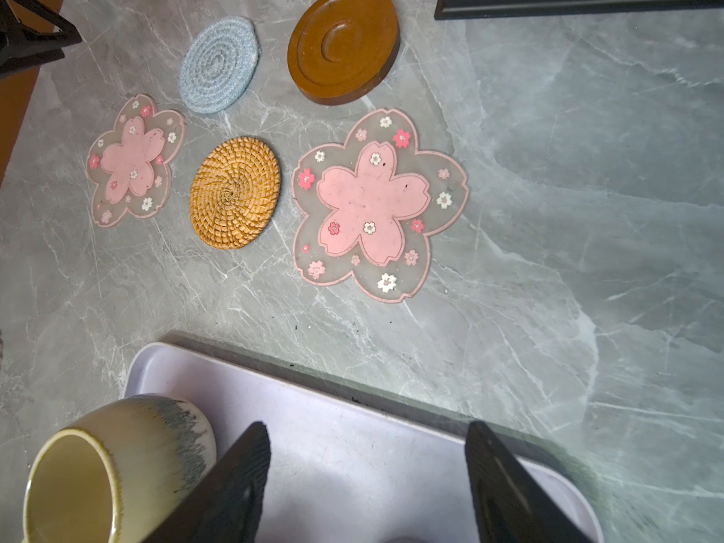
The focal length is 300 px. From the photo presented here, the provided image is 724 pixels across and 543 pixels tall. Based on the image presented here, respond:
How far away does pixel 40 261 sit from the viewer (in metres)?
0.389

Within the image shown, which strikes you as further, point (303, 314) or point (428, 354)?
point (303, 314)

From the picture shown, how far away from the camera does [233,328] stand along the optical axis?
0.282 metres

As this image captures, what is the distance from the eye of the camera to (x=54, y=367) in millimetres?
352

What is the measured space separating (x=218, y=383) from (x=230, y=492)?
229 millimetres

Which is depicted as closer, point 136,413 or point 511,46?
point 136,413

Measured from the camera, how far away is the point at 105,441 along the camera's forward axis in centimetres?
19.2

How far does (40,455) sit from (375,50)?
375 millimetres

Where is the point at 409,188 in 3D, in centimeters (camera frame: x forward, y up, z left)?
(24.7, 6.3, -3.9)

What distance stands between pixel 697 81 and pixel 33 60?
0.556 m

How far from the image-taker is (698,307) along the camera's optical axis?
0.586 ft

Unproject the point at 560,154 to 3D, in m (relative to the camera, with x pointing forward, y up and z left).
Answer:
(0.215, 0.079, -0.143)

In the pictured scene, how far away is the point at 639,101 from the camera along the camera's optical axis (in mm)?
203

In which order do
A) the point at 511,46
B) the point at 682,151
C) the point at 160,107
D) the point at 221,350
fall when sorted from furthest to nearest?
the point at 160,107, the point at 221,350, the point at 511,46, the point at 682,151

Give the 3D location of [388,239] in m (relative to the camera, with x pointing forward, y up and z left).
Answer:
(0.246, 0.025, -0.021)

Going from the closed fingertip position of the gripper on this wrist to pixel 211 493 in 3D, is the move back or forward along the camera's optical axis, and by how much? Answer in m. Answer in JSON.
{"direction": "back", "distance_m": 0.028}

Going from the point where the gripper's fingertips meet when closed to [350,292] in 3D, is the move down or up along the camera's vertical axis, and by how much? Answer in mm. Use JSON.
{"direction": "up", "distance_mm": 33}

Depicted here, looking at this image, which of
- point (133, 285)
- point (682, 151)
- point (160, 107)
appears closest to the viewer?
point (682, 151)

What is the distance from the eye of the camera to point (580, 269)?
0.201 metres

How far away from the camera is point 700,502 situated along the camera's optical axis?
167 millimetres

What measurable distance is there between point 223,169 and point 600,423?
0.360m

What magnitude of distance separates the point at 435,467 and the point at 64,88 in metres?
0.636

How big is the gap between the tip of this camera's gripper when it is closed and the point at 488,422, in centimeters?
14.5

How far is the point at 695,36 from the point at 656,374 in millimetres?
212

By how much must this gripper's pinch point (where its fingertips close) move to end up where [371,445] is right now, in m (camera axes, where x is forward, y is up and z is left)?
(0.129, -0.070, -0.005)

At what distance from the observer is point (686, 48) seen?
19.9 cm
